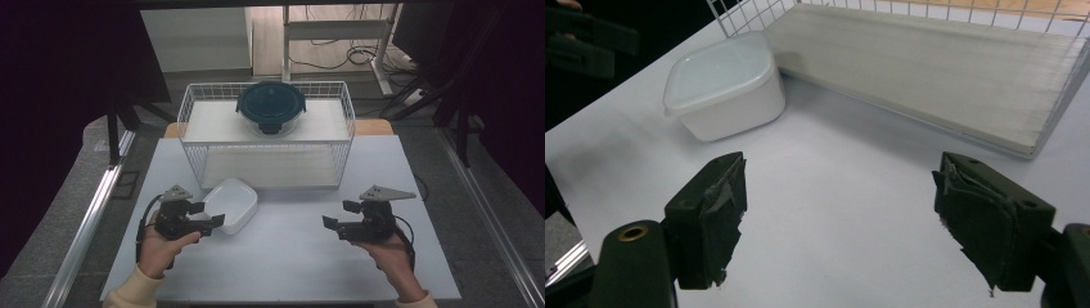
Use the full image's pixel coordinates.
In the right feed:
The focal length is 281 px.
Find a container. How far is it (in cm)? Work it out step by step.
Position in the image: (725, 86)
Edges: (665, 109), (778, 71)
Size in the image = √((778 − 665)² + (109 − 71)²) = 119 px
Physical size ≈ 12.2 cm
Distance from the camera = focal length × physical size / size in the image = 281 × 12.2 / 119 = 28.8 cm
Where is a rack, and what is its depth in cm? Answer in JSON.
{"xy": [932, 71], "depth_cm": 28.9}
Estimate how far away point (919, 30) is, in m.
0.34
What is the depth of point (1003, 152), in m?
0.23
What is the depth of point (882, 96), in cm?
28.5
